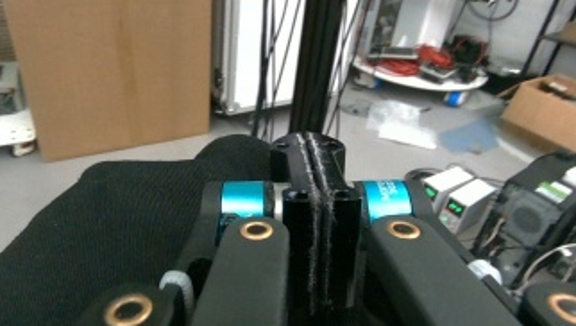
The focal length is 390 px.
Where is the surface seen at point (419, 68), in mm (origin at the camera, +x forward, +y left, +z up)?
(2504, -835, 601)

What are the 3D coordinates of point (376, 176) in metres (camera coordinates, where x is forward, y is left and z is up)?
(1.784, -0.396, -0.059)

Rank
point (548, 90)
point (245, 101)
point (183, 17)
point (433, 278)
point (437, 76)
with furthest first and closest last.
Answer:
point (437, 76) → point (548, 90) → point (245, 101) → point (183, 17) → point (433, 278)

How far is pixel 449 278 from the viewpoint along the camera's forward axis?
2.47 inches

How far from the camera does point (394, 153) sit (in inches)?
77.39

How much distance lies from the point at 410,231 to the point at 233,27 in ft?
5.309

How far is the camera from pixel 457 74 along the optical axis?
8.318ft

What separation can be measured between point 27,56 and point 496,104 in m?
2.658

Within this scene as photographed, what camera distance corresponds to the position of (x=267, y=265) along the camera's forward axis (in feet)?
0.209

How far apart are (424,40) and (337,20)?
181.2cm

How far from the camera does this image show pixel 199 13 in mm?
1511

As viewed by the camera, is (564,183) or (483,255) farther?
(483,255)

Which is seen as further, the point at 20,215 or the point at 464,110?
the point at 464,110

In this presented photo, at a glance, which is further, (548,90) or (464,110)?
(464,110)

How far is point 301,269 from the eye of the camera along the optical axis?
0.092m

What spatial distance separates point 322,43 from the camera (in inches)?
41.33

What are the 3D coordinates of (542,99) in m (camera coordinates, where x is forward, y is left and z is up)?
(2.027, -1.290, 0.324)

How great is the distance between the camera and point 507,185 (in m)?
1.228

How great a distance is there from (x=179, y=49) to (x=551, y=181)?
4.545 ft

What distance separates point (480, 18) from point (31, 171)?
299.6 centimetres

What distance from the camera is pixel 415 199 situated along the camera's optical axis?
9.2cm

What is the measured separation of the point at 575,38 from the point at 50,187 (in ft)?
9.314

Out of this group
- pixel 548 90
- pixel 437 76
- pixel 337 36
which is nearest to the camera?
pixel 337 36
